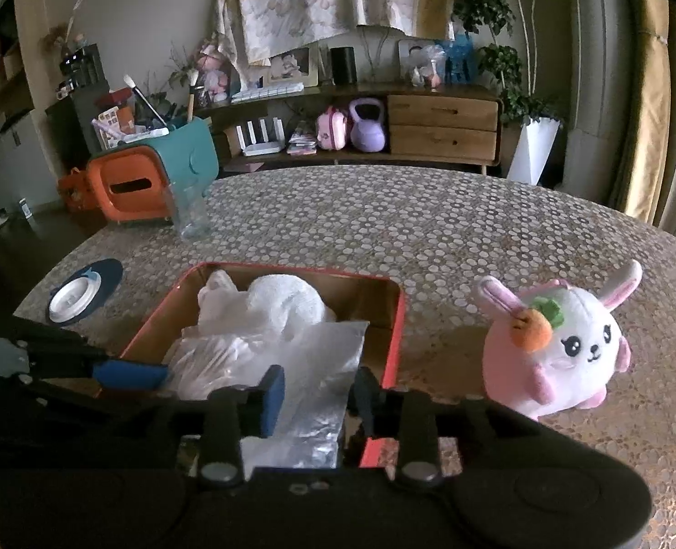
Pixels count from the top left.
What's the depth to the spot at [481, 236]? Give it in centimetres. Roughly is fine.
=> approx. 38 centimetres
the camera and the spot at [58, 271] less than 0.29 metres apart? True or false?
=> false
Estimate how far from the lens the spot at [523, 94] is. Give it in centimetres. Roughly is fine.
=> approx. 121 centimetres
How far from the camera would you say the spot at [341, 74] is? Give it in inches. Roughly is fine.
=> approx. 60 inches
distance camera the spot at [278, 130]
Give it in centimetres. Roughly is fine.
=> approx. 167 centimetres
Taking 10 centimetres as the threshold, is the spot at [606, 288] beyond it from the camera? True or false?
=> true
